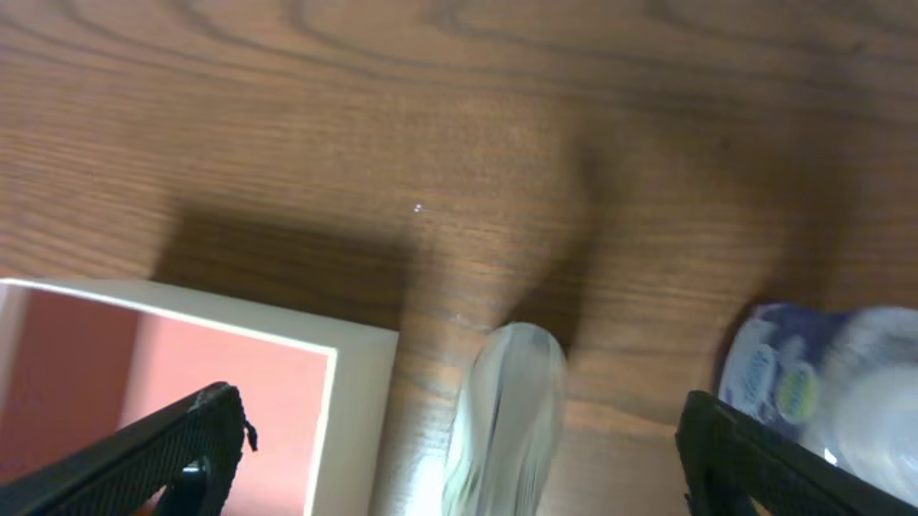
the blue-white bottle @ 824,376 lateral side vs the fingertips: Right.
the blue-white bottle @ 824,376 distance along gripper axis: 2.4 in.
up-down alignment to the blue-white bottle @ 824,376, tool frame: Down by 1.4 in.
